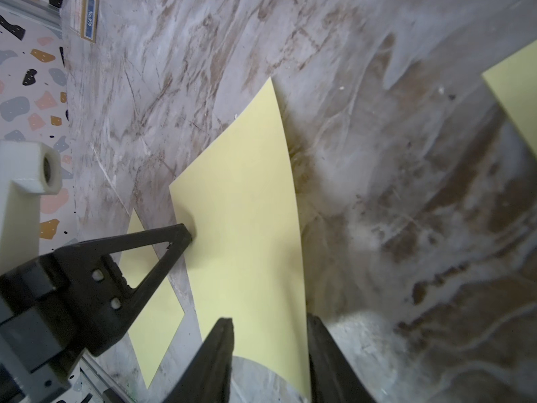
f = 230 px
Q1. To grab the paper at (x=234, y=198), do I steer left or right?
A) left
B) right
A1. A)

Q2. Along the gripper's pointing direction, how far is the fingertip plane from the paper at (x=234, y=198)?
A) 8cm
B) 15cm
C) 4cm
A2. A)

